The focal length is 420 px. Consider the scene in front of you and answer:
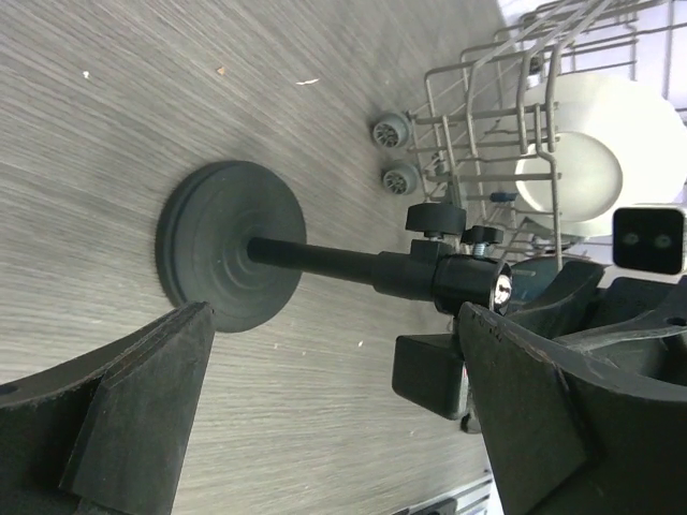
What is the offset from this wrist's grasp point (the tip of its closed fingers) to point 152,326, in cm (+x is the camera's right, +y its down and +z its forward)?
(-4.8, 0.0, -3.6)

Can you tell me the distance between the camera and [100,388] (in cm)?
7.8

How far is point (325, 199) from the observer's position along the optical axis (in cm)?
34.9

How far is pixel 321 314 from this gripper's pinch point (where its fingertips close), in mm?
214

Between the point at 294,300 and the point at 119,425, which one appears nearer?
the point at 119,425

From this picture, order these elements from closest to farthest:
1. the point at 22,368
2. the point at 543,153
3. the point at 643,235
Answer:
the point at 22,368, the point at 643,235, the point at 543,153

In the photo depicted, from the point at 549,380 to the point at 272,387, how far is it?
0.267m

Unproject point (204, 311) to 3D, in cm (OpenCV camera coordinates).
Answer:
(-4.7, 1.7, 14.0)

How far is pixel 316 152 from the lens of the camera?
33.5cm

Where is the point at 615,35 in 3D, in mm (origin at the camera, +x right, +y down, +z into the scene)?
(421, -348, 647)

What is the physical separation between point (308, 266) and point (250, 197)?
0.216 feet

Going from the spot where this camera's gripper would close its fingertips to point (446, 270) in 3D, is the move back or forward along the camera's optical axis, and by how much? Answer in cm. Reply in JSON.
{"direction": "forward", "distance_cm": 3.0}

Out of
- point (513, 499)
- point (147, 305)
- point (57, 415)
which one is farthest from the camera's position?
point (147, 305)

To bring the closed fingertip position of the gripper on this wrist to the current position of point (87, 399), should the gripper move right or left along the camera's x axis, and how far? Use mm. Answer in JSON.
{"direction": "left", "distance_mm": 43}

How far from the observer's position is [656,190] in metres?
0.452

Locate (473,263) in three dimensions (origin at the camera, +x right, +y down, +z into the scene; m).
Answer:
(0.054, 0.002, 0.176)

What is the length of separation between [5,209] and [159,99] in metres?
0.094

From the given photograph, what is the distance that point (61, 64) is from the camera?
0.635 ft

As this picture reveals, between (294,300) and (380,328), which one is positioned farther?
(380,328)

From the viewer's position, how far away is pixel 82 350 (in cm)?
21.3

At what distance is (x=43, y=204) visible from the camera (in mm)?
194

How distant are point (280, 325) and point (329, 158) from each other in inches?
5.55

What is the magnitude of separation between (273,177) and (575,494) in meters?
0.251

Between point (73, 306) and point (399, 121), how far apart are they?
0.935 ft

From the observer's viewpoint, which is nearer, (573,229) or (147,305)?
(147,305)

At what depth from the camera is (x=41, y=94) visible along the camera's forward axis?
18.9 centimetres

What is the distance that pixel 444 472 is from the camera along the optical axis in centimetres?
62.8
